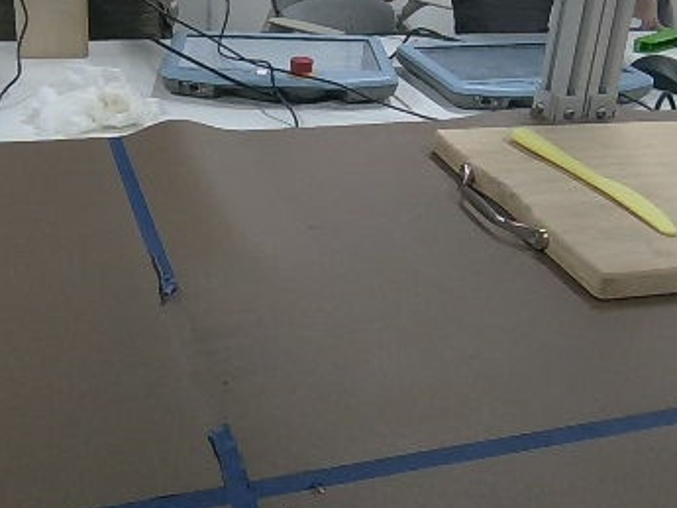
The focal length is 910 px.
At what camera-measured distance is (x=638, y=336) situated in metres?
0.49

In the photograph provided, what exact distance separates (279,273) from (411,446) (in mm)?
159

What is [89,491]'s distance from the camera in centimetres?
35.4

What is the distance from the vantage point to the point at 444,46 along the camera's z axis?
130.8 cm

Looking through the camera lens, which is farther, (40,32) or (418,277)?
(40,32)

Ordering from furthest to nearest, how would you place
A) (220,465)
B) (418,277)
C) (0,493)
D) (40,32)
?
(40,32) > (418,277) > (220,465) > (0,493)

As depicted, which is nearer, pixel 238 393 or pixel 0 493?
pixel 0 493

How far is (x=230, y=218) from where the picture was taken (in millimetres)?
577

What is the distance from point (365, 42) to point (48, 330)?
932 mm

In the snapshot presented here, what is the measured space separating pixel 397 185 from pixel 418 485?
1.015 feet

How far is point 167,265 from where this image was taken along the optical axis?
51.7 centimetres

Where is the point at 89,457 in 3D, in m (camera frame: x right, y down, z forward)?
(-0.101, 0.082, 0.371)

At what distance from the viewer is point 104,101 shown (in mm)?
1002

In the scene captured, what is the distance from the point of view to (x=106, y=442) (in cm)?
38.0

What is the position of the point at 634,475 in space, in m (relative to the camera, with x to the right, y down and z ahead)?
(0.123, 0.092, 0.388)

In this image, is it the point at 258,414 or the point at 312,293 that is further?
the point at 312,293

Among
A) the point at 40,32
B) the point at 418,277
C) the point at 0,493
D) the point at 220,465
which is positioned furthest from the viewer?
the point at 40,32

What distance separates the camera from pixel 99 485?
0.36 m

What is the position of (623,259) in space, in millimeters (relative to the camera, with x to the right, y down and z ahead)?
(162, 3, 526)

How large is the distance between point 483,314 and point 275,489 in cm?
17.8

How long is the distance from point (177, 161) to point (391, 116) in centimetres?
50.8

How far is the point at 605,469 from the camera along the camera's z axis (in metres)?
0.39

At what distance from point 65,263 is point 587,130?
425mm
